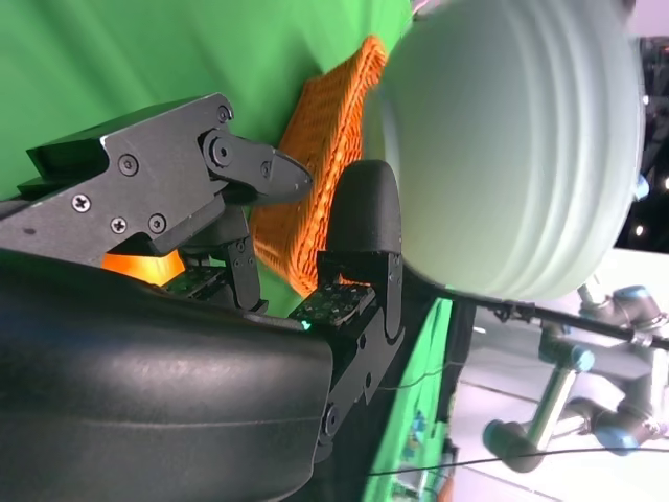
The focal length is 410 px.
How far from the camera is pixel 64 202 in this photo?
78mm

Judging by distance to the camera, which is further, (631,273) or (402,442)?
(631,273)

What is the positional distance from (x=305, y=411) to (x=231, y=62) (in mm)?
345

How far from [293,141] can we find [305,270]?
0.452 ft

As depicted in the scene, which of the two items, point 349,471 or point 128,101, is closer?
point 128,101

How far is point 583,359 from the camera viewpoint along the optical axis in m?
1.218

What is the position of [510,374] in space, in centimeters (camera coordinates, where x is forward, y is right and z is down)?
(164.7, 69.2, 50.9)

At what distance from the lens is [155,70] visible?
0.936 ft

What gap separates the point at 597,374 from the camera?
1412mm

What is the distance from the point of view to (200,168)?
0.354 ft

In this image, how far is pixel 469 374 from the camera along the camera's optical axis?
5.590 feet

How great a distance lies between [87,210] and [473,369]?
1814mm

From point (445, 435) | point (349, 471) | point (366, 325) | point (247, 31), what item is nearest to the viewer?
point (366, 325)

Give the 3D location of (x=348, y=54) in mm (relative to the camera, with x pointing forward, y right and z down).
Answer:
(550, 10, -266)

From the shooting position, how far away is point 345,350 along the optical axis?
0.126 m

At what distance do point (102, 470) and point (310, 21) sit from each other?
1.623 feet

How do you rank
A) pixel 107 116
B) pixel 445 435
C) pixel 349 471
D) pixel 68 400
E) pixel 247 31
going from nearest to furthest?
1. pixel 68 400
2. pixel 107 116
3. pixel 247 31
4. pixel 349 471
5. pixel 445 435

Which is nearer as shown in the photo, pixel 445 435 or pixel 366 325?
pixel 366 325

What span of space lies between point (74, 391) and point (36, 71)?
23.5 centimetres

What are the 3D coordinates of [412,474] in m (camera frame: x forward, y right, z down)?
(0.811, 0.144, 0.451)

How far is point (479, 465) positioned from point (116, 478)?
1.860 metres

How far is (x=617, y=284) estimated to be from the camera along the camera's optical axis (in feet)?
5.214

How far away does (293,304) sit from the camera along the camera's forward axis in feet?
1.660
